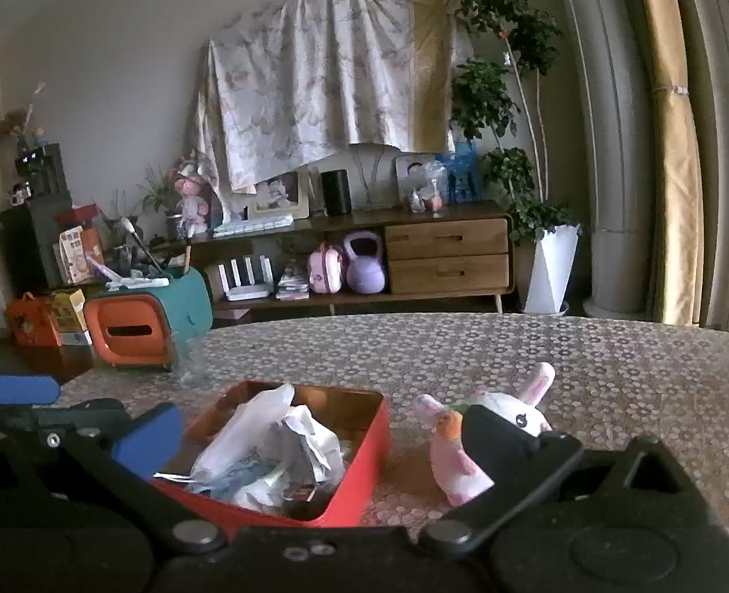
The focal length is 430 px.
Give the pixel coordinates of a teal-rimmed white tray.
This photo doesn't show any teal-rimmed white tray.
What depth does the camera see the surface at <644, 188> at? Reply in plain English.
About 1.39 m.
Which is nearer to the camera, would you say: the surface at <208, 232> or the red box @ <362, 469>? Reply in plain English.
The nearer one is the red box @ <362, 469>.
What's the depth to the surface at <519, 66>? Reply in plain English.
Around 1.54 m.
